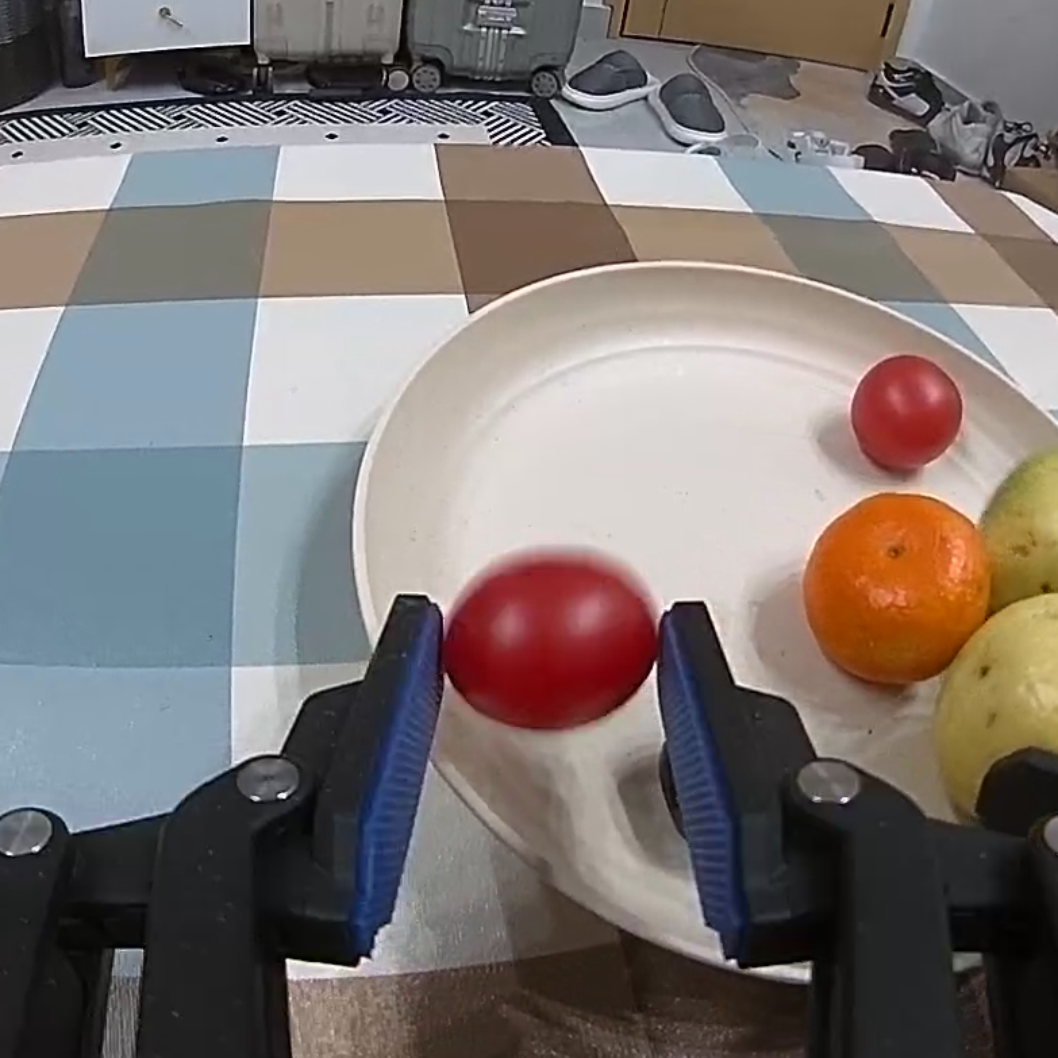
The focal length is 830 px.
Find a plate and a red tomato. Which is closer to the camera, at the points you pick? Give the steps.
Plate: at (574, 396), depth: about 21.8 cm
Red tomato: at (551, 657), depth: about 10.8 cm
Depths: 10.8 < 21.8
Closer to the camera: red tomato
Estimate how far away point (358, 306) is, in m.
0.249
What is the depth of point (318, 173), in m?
0.311
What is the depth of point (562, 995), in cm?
11.5
